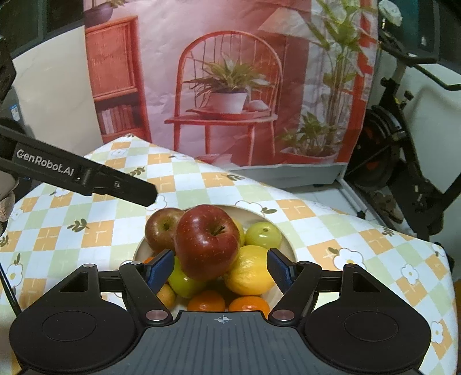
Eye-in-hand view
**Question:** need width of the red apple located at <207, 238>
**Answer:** 2.2 in

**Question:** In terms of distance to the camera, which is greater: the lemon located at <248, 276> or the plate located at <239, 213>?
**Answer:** The plate

